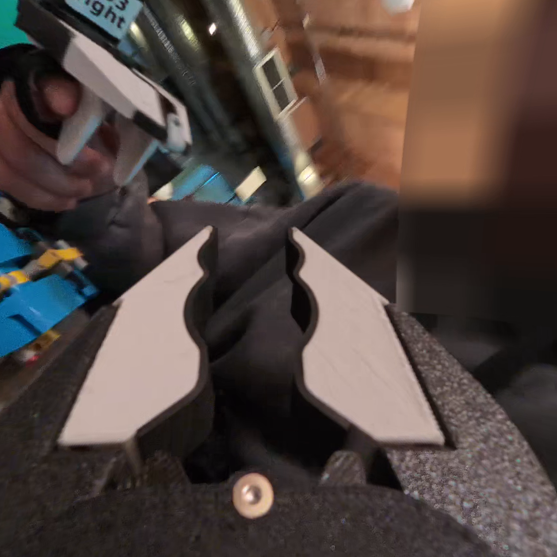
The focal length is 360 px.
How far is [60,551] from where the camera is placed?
4.6 cm

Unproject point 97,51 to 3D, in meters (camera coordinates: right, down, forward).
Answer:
(-0.083, -0.103, 0.153)

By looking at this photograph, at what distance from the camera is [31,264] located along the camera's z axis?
0.19 m

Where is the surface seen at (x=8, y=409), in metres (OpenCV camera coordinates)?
(-0.052, 0.025, 0.065)

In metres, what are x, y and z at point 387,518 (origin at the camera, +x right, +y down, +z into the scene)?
(0.015, 0.033, 0.051)

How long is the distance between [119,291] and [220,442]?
0.18 metres

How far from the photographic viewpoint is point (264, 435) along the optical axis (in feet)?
0.87

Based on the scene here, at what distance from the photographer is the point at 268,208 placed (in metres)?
0.43

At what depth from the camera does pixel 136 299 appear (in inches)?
3.68

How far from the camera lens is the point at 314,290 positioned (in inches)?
3.99

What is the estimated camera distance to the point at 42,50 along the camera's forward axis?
166 mm

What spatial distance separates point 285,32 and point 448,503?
516.7cm

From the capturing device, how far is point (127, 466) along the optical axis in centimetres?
6.2

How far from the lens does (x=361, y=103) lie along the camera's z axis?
385.6cm

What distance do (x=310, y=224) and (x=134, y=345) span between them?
30.5 centimetres

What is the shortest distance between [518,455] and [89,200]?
0.987 ft
